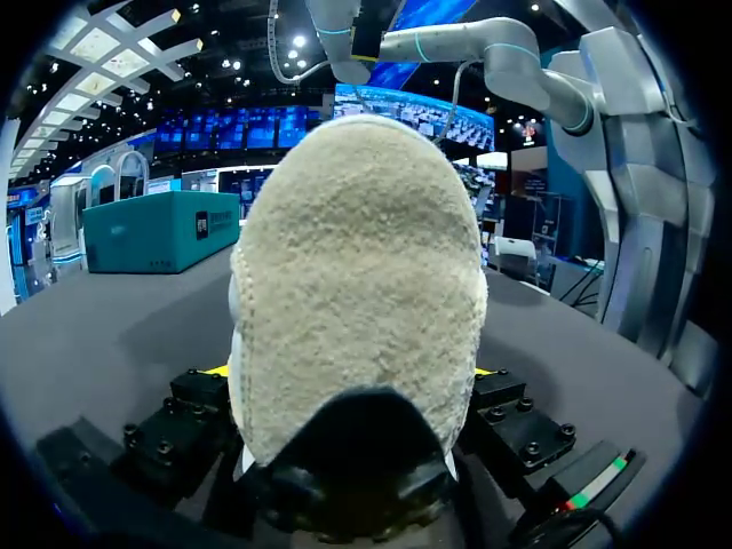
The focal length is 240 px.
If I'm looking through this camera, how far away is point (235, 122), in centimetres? About 431.9 centimetres.
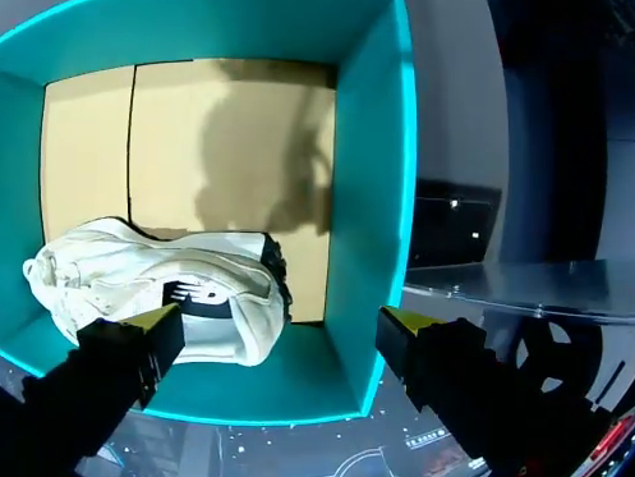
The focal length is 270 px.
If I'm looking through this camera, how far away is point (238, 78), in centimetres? About 22.0 centimetres.
